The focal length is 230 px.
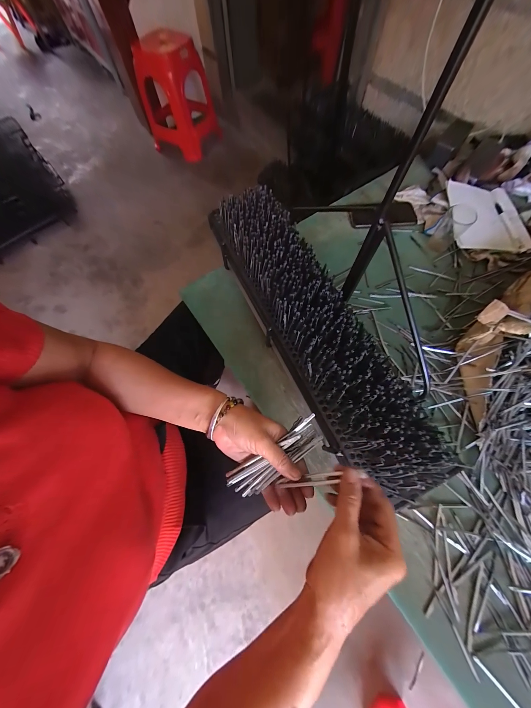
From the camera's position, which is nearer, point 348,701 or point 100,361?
point 100,361

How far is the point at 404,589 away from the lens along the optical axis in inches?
13.35

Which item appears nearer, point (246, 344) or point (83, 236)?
point (246, 344)

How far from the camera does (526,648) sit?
11.89 inches

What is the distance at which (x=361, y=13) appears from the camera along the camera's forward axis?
0.743 metres

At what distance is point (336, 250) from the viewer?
556 millimetres

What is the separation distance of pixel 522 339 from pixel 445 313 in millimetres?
134

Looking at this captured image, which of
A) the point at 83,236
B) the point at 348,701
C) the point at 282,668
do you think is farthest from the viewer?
the point at 83,236

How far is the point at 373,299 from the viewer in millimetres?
513

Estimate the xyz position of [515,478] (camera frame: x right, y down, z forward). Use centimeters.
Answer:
(39.8, 19.8, 36.8)

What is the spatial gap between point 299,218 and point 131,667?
1.493 meters

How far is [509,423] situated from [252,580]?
36.93 inches

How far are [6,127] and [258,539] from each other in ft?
8.596

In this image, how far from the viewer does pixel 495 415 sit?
1.249 ft

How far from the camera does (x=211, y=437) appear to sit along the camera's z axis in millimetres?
286

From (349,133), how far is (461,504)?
122.7 centimetres

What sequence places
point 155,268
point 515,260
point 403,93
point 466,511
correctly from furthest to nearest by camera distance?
point 155,268 → point 403,93 → point 515,260 → point 466,511

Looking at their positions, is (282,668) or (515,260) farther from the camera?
(515,260)

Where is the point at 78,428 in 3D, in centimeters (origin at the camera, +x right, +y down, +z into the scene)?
(-18.2, 7.3, 22.5)

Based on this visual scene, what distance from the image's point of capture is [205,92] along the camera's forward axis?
1.654 meters

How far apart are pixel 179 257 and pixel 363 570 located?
4.672ft

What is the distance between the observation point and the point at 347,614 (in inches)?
7.17

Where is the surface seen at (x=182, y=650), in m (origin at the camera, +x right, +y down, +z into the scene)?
(-0.276, 0.984, 0.767)
